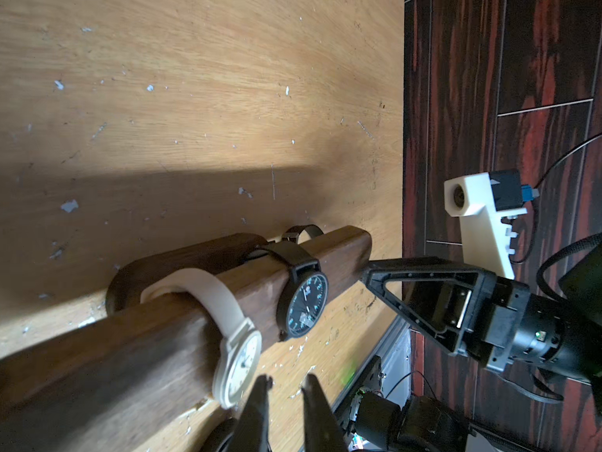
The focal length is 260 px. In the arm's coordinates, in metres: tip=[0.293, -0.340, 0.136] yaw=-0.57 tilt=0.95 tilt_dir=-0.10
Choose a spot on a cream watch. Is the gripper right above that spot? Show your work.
Cream watch: at (237, 365)
Where the gripper would land: (231, 360)
Offset right in the image ≈ 0.004 m
Offset up in the image ≈ -0.005 m
Image right, in the arm's axes = (cos(yaw), sin(yaw)) = (cos(-0.57), sin(-0.57)) = (0.842, -0.540)
Image up, in the arm's axes = (-sin(yaw), cos(yaw)) = (0.540, 0.842)
Move = offset right × image right + offset up × image up = 0.004 × (0.842, -0.540) + (-0.005) × (0.540, 0.842) = (0.001, -0.006) m
Goal = tip + move = (0.293, -0.340) + (0.001, -0.006) = (0.294, -0.346) m
Distance to move = √(0.001² + (-0.006)²) = 0.006 m
Lined up (within 0.02 m)? 0.006 < 0.02, so yes
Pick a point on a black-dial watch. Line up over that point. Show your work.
Black-dial watch: at (303, 305)
Where the gripper would land: (231, 360)
Offset right in the image ≈ 0.052 m
Offset up in the image ≈ 0.010 m
Image right, in the arm's axes = (cos(yaw), sin(yaw)) = (cos(-0.57), sin(-0.57)) = (0.842, -0.540)
Image up, in the arm's axes = (-sin(yaw), cos(yaw)) = (0.540, 0.842)
Move = offset right × image right + offset up × image up = 0.052 × (0.842, -0.540) + 0.010 × (0.540, 0.842) = (0.049, -0.020) m
Goal = tip + move = (0.293, -0.340) + (0.049, -0.020) = (0.342, -0.360) m
Distance to move = √(0.049² + (-0.020)²) = 0.053 m
Lined up before moving (within 0.02 m)? 0.053 ≥ 0.02, so no
